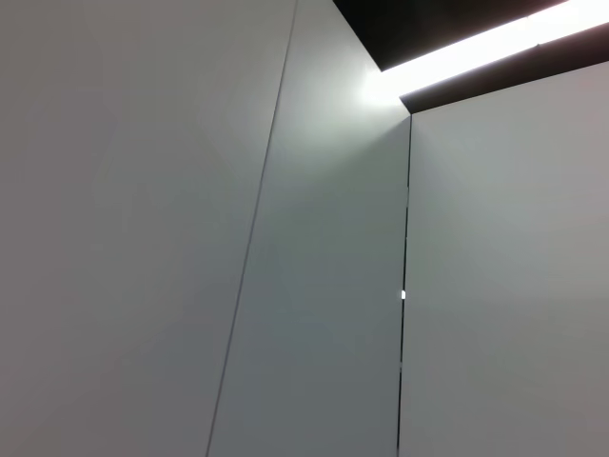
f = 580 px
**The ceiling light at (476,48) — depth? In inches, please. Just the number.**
107

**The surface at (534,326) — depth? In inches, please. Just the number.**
33

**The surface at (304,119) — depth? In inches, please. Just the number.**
31

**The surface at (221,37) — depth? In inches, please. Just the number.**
26

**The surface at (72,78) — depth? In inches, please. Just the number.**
19

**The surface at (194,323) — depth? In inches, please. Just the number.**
22

